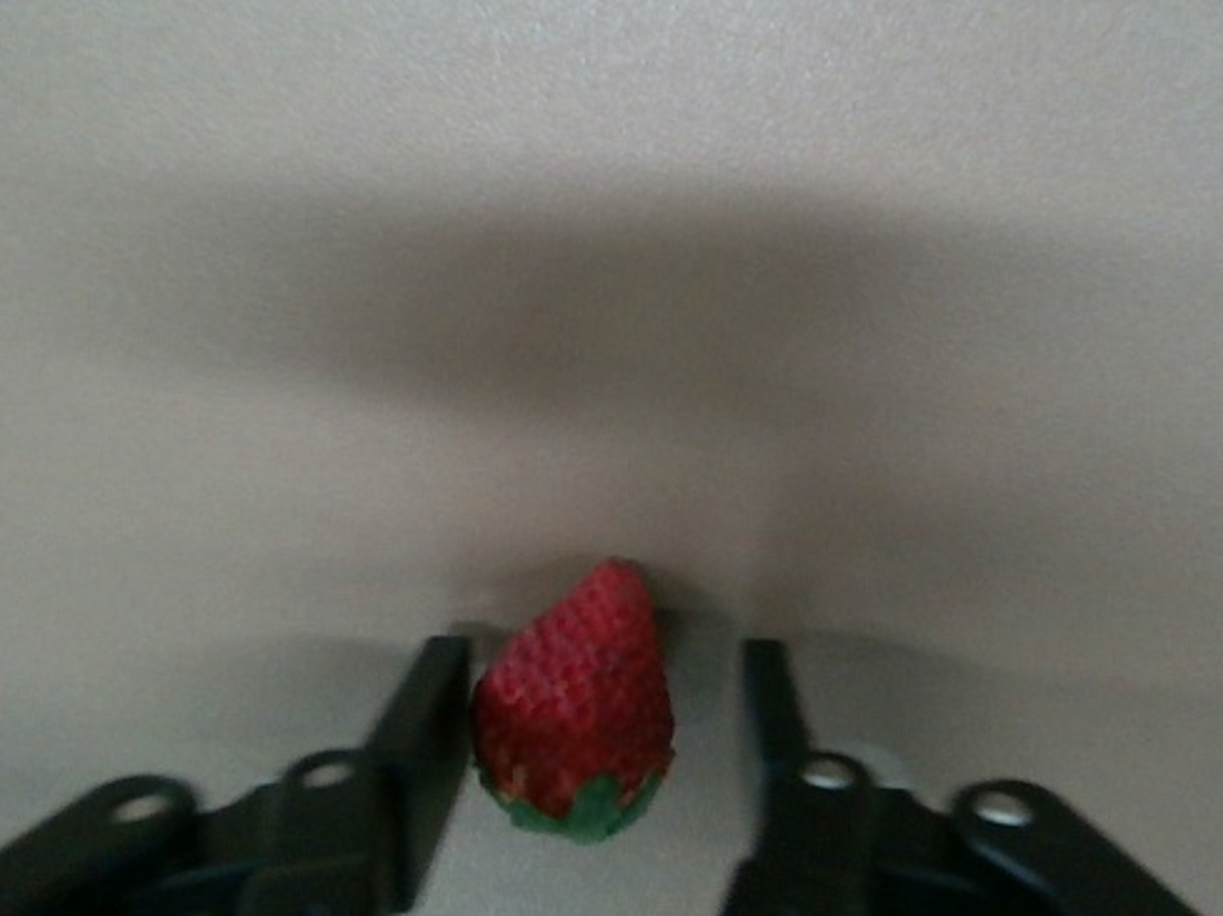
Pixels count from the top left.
How much is the width of the red strawberry located at <568, 704> in cm? Use a full sentence.
Width-wise, the red strawberry located at <568, 704> comes in at 2.7 cm.
